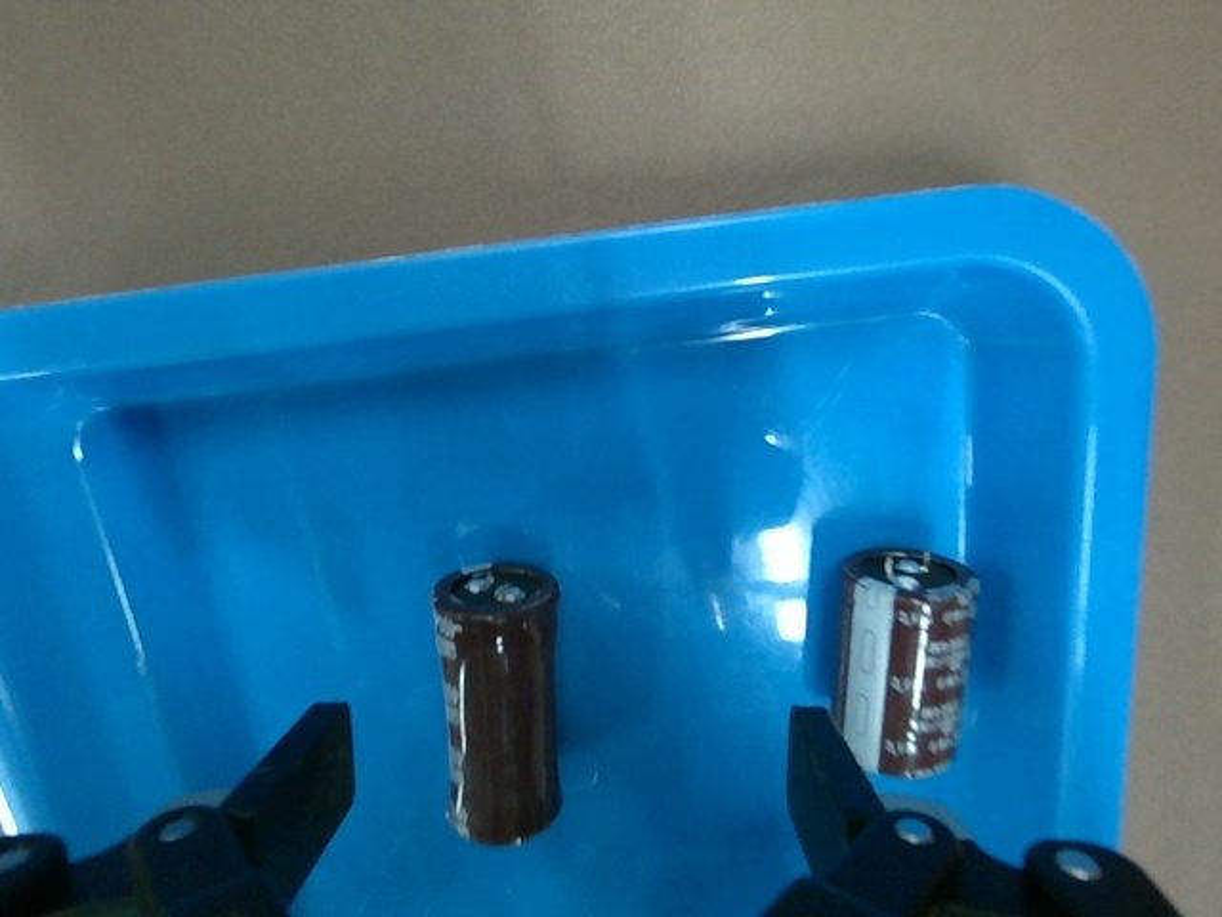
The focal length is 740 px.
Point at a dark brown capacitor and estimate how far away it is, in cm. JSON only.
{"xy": [497, 703], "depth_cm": 15.9}
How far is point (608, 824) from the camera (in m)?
0.206
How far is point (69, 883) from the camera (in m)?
0.099
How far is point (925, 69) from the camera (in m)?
0.158
